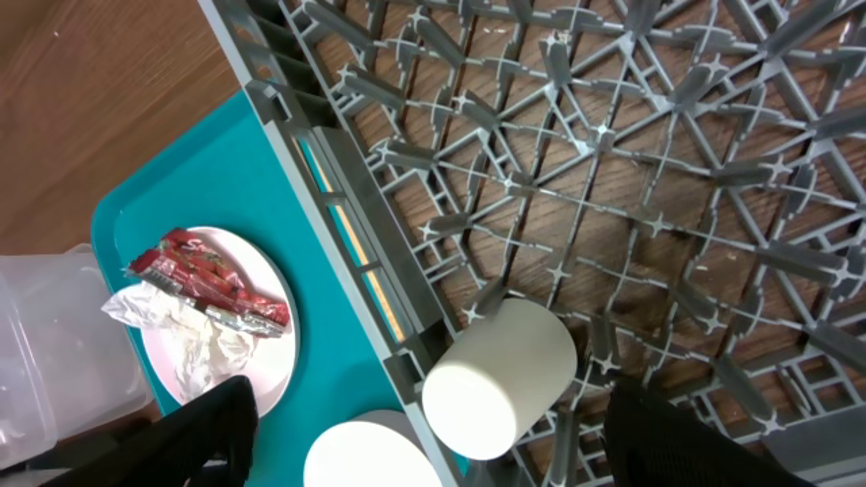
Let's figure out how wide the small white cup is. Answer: 6.3 cm
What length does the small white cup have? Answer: 10.4 cm
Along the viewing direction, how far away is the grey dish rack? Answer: 28.0 cm
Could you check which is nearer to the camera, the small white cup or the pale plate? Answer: The small white cup
